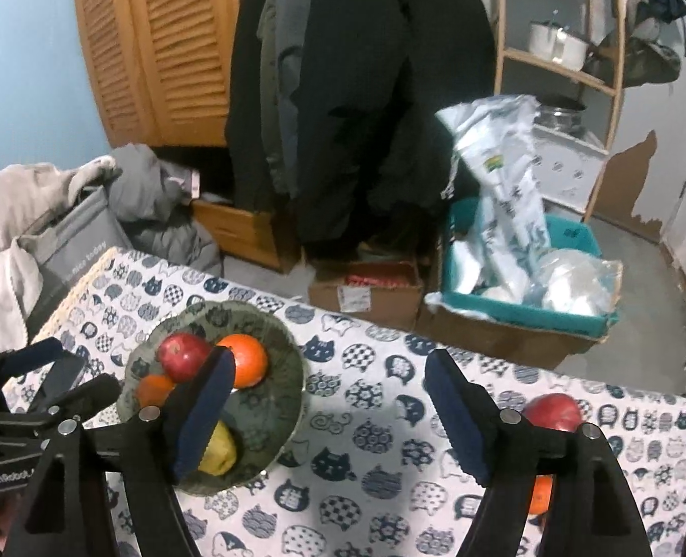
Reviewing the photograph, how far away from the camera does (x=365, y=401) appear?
0.315 m

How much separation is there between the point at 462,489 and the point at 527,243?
39.3cm

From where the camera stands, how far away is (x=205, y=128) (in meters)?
0.680

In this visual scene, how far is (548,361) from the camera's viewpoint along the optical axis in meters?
0.514

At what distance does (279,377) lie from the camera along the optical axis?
0.355 m

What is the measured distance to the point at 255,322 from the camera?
405 mm

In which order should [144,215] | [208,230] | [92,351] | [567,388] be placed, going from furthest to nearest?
[208,230], [144,215], [92,351], [567,388]

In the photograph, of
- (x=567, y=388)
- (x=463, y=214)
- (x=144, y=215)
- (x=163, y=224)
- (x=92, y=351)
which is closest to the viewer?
(x=567, y=388)

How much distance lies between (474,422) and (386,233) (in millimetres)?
861

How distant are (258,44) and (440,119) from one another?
0.350 meters

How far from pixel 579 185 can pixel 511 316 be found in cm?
38.8

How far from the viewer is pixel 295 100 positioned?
0.459 metres

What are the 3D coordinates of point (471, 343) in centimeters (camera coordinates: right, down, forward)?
(23.7, 12.0, 52.9)

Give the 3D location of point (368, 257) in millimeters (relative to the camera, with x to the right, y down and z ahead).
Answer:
(71, -60, 872)

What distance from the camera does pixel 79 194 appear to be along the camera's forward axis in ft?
1.698

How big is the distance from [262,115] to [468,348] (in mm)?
584

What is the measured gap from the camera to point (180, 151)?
889 mm

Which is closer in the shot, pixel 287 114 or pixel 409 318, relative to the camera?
pixel 287 114

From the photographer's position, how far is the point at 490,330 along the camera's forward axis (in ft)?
1.602

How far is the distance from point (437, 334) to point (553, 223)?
378 millimetres

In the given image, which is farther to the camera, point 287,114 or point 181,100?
point 181,100

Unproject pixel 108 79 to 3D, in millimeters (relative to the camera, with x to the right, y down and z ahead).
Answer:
(-779, -671, 647)

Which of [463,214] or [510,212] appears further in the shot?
[463,214]
